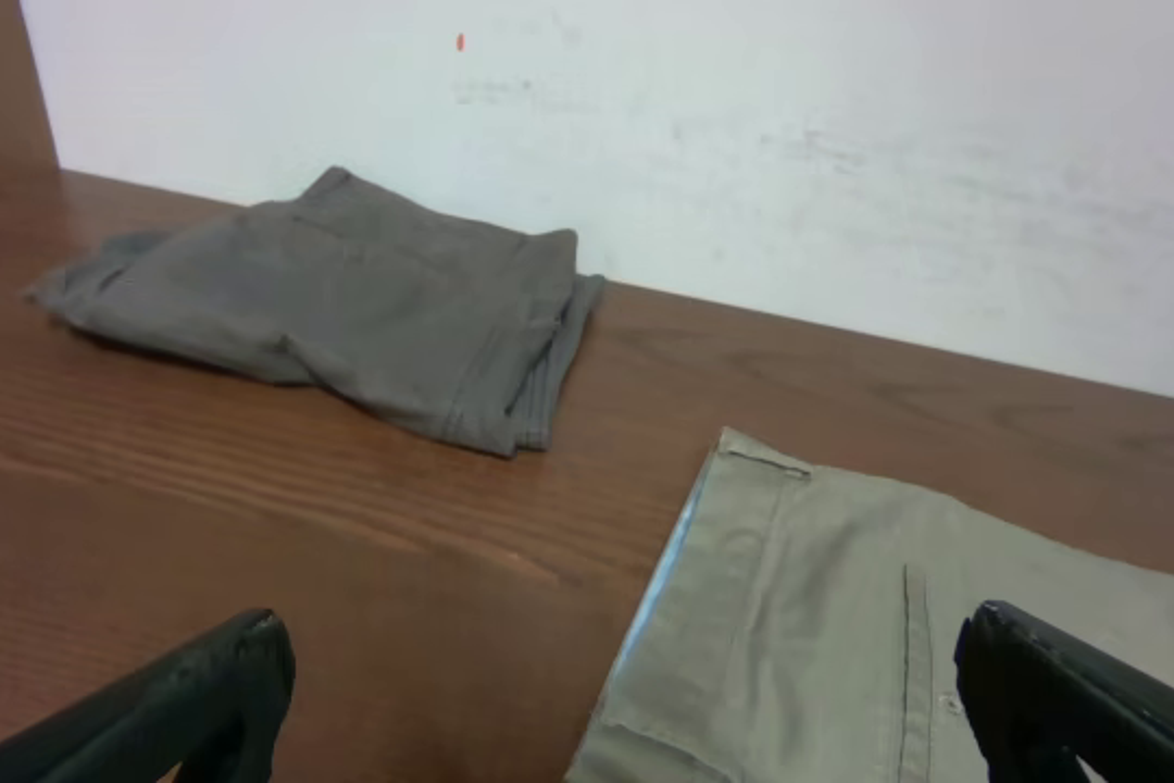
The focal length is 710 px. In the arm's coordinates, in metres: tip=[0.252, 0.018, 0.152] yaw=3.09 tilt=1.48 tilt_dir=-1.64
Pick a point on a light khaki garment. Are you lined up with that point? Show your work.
Light khaki garment: pixel (783, 677)
Where the gripper would land, going straight down: below the picture
Offset right in the picture ~ 0.099 m
Offset up in the picture ~ 0.126 m
Picture right, in the arm's axes = (cos(yaw), sin(yaw)) = (cos(3.09), sin(3.09)) = (-0.999, 0.052)
Picture up, in the arm's axes = (-sin(yaw), cos(yaw)) = (-0.052, -0.999)
Move = offset right * picture right + offset up * picture up = 0.099 * (-0.999, 0.052) + 0.126 * (-0.052, -0.999) = (-0.105, -0.121) m
Target = tip + move = (0.252, 0.018) + (-0.105, -0.121) = (0.147, -0.103) m
Distance to move = sqrt((-0.105)**2 + (-0.121)**2) = 0.160 m
Lined up (within 0.02 m)? 0.160 >= 0.02, so no
